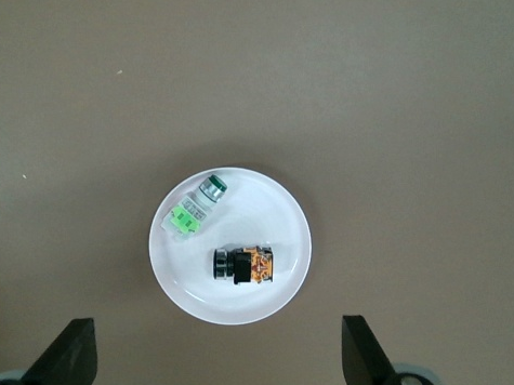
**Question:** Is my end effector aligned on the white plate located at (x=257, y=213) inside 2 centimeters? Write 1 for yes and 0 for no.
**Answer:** 0

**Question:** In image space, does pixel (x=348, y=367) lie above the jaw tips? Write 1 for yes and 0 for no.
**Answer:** 0

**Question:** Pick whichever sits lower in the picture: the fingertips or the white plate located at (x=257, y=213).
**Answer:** the fingertips

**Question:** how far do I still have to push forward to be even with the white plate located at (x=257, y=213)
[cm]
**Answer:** approx. 32.0 centimeters

